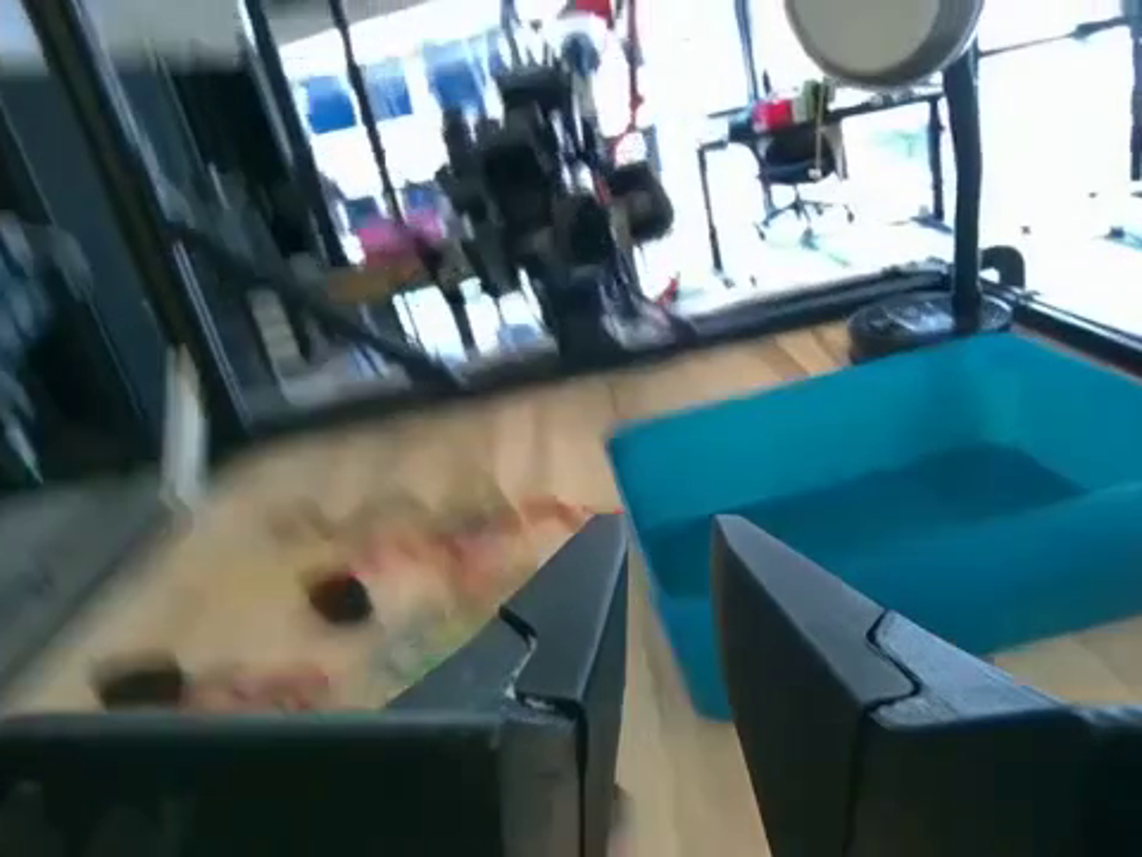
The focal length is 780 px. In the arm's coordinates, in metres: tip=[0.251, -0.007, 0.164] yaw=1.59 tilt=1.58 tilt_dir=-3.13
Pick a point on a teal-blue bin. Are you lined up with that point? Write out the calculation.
Teal-blue bin: at (1012, 489)
Where the gripper would land if lowered vertically: below the picture
Offset right in the picture ~ 0.169 m
Offset up in the picture ~ 0.290 m
Picture right, in the arm's axes = (cos(yaw), sin(yaw)) = (cos(1.59), sin(1.59)) = (-0.019, 1.000)
Picture up, in the arm's axes = (-sin(yaw), cos(yaw)) = (-1.000, -0.019)
Move = offset right * picture right + offset up * picture up = 0.169 * (-0.019, 1.000) + 0.290 * (-1.000, -0.019) = (-0.293, 0.163) m
Target = tip + move = (0.251, -0.007) + (-0.293, 0.163) = (-0.042, 0.156) m
Distance to move = sqrt((-0.293)**2 + 0.163**2) = 0.335 m
Lined up (within 0.02 m)? 0.335 >= 0.02, so no
